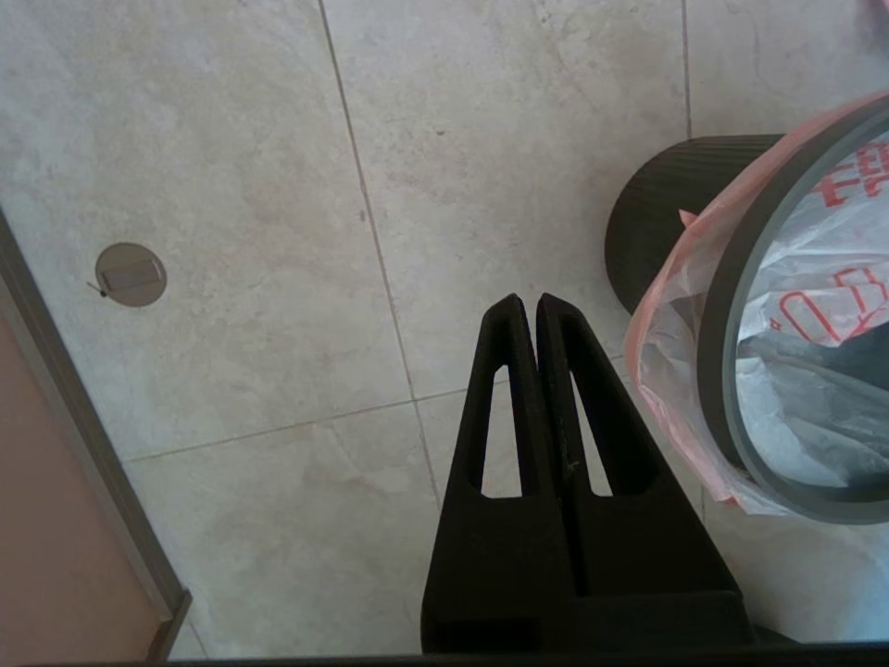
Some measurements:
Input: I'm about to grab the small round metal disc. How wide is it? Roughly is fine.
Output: 6 centimeters
